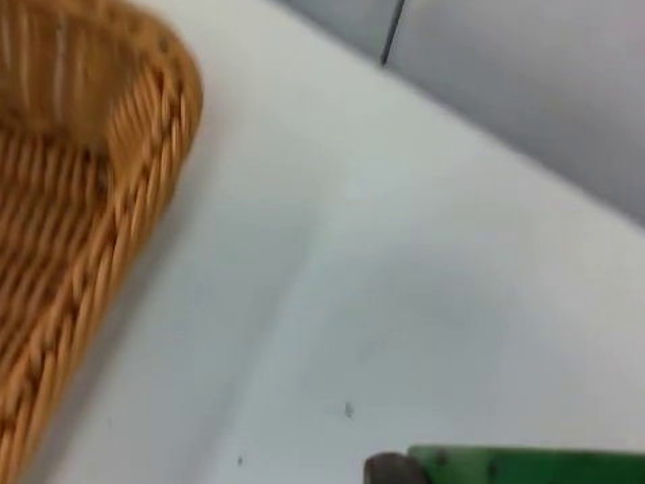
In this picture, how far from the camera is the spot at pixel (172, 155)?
26.2 centimeters
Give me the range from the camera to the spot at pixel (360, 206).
33.6 centimeters
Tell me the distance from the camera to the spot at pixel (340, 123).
35.0 centimeters
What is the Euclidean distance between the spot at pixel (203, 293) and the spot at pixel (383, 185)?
8.7 centimeters
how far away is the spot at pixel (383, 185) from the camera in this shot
34.1 centimeters
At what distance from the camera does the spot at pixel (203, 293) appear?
31.3 centimeters
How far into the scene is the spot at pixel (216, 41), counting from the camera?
35.9 centimeters
